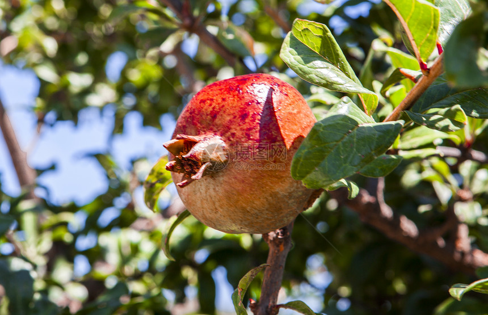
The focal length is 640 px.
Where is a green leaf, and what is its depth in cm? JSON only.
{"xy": [341, 146], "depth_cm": 30.0}
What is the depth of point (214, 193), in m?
0.327
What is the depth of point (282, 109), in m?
0.335
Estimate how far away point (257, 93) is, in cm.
33.7
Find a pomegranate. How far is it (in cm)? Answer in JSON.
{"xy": [241, 154], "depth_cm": 32.4}
